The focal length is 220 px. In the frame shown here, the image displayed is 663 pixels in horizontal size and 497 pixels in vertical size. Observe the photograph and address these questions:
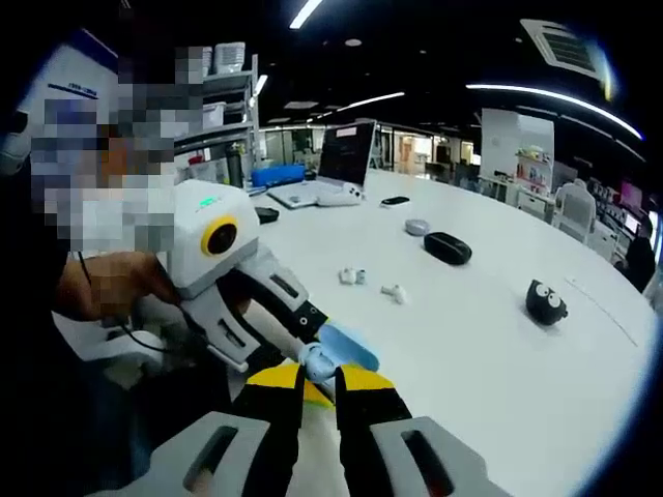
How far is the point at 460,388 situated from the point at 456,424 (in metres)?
0.035

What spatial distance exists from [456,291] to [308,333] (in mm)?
209

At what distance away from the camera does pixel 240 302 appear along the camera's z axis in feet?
0.600

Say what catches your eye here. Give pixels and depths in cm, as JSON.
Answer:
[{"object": "phone", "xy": [395, 200], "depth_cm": 59.9}, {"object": "earbud", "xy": [316, 361], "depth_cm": 11.9}, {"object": "blue case", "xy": [349, 348], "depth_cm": 13.5}, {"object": "laptop", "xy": [342, 172], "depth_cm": 74.4}]

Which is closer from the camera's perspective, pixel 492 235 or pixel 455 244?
pixel 455 244

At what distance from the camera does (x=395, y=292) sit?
23.9cm

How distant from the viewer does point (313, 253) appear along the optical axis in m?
0.358

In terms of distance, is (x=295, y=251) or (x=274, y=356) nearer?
(x=274, y=356)

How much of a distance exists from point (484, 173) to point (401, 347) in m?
5.359

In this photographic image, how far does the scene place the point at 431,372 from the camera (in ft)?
0.512

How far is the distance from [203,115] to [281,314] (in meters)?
2.126

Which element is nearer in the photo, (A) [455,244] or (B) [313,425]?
(B) [313,425]

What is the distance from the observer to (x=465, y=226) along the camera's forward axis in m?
0.460

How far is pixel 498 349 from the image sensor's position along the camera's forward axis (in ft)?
0.520

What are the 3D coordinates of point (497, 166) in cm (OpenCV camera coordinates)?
(372.6, -204.9, 322.7)

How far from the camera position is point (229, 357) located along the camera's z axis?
130mm

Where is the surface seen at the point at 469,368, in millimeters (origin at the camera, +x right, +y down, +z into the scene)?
(134, 98, 150)

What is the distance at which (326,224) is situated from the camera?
1.553ft
